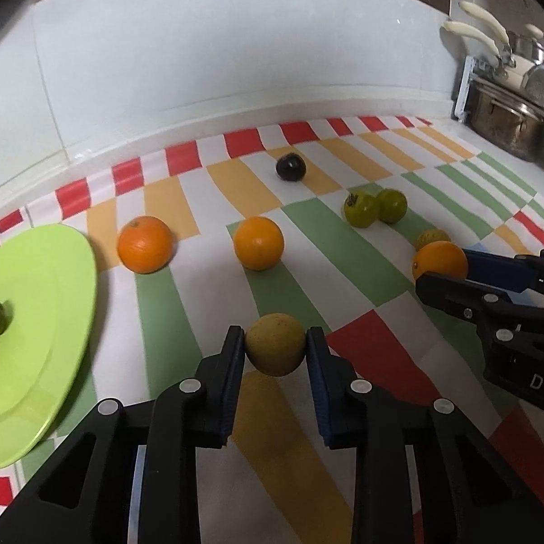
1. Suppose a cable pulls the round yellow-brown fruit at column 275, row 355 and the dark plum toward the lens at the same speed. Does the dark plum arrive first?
no
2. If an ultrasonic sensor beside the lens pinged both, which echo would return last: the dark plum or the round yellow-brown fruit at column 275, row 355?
the dark plum
